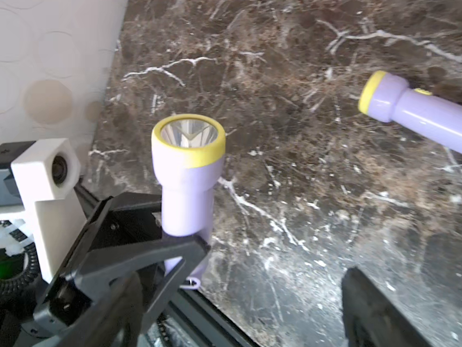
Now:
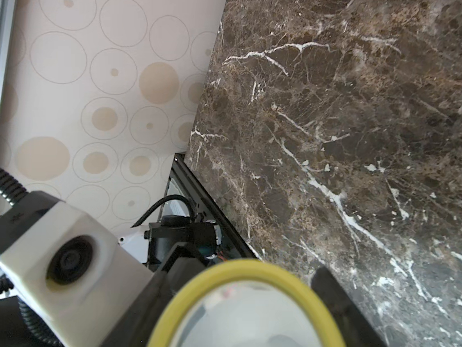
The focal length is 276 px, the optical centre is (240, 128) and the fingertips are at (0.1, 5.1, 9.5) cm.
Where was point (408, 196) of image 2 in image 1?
[279, 169]
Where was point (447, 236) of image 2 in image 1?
[304, 192]
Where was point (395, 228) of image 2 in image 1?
[272, 196]
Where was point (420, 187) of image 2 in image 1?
[285, 160]
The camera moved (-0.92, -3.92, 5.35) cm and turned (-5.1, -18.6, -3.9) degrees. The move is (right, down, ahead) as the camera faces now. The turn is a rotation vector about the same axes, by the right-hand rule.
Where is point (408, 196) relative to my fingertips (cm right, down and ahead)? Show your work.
Match in image 1: (279, 169)
Lens distortion: small
Corrected for the turn = (279, 169) rotated by (5.1, 18.6, 3.9) degrees = (375, 153)
Parallax in y = 153 - 196 = -43 px
Pixels from centre = 153 - 128 = 25 px
Depth = (focal length · move down - pixels from centre · move ahead) / parallax = (276 · (-3.92) - 25 · 5.35) / (-43) = (-1081.92 - 133.75) / (-43) = -1215.67 / (-43) = 28.3 cm
Right of the camera ≈ 17.3 cm
Down from the camera ≈ 6.5 cm
From the fingertips = (right, down, depth) - fingertips = (17.3, 6.5, 28.3) - (0.1, 5.1, 9.5) = (17.2, 1.4, 18.8) cm
If I closed now, would that point be between the fingertips? no
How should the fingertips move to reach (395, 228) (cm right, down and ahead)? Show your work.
Match in image 1: (272, 196)
Lens distortion: small
Corrected for the turn = (272, 196) rotated by (5.1, 18.6, 3.9) degrees = (364, 181)
Parallax in y = 181 - 228 = -47 px
Pixels from centre = 181 - 128 = 53 px
Depth = (focal length · move down - pixels from centre · move ahead) / parallax = (276 · (-3.92) - 53 · 5.35) / (-47) = (-1081.92 - 283.55) / (-47) = -1365.47 / (-47) = 29.1 cm
Right of the camera ≈ 16.4 cm
Down from the camera ≈ 9.9 cm
From the fingertips = (right, down, depth) - fingertips = (16.4, 9.9, 29.1) - (0.1, 5.1, 9.5) = (16.3, 4.8, 19.6) cm
If I closed now, would that point be between the fingertips? no
